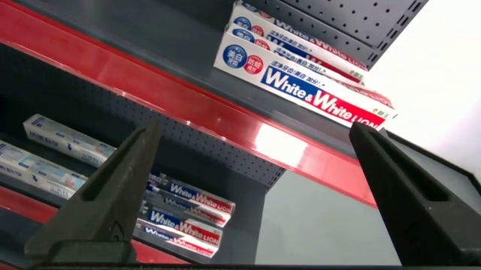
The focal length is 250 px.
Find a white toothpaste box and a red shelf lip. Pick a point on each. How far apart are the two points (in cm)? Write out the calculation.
White toothpaste box: pixel (31, 169), depth ≈ 47.4 cm
Red shelf lip: pixel (32, 33), depth ≈ 23.6 cm
Gap in the image plane ≈ 26.5 cm
Depth gap = 47.4 − 23.6 = 23.8 cm
Total distance = √(gap in the image plane² + depth gap²) = √(26.5² + 23.8²) = 35.6 cm
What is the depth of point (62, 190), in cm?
48.6
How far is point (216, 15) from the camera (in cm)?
41.2
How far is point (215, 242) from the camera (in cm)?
52.2
